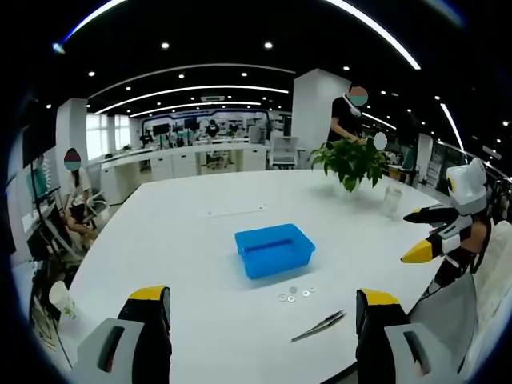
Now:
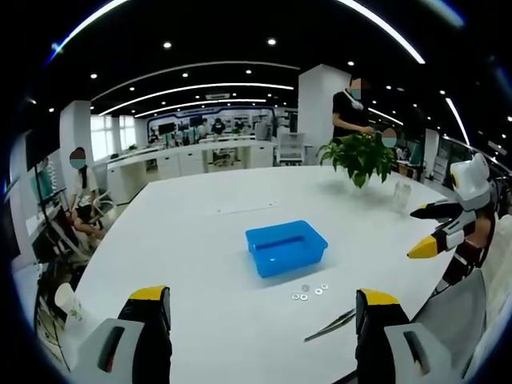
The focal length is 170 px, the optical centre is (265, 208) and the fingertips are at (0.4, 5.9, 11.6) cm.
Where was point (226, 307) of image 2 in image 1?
[216, 308]
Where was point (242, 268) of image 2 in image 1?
[231, 270]
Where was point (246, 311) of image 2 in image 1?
[234, 312]
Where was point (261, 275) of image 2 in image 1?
[249, 277]
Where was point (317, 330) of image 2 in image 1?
[304, 331]
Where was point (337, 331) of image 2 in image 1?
[323, 332]
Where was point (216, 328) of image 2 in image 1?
[206, 328]
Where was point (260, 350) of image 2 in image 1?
[248, 350]
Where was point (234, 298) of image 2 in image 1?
[223, 298]
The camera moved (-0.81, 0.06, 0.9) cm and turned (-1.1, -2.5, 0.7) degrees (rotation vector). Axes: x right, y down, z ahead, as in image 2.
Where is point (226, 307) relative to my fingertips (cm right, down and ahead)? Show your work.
Same point in image 1: (216, 308)
Lens distortion: too large to triangulate
Depth by eye ≈ 27.0 cm
Right of the camera ≈ -7.1 cm
Down from the camera ≈ 18.4 cm
Offset = (right, down, depth) - fingertips = (-7.1, 18.4, 27.0) - (0.4, 5.9, 11.6) = (-7.5, 12.5, 15.4) cm
Between the fingers? no
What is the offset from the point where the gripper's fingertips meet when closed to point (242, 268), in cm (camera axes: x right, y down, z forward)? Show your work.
Same point in image 1: (231, 270)
Lens distortion: small
With the camera's turn undone = (231, 270) rotated by (1.1, 2.5, -0.7) degrees = (240, 266)
Disparity in x = 240 - 242 = -2 px, too small to triangulate
Depth by eye ≈ 36.5 cm
Right of the camera ≈ -5.3 cm
Down from the camera ≈ 13.6 cm
Offset = (right, down, depth) - fingertips = (-5.3, 13.6, 36.5) - (0.4, 5.9, 11.6) = (-5.7, 7.7, 24.9) cm
Between the fingers? no
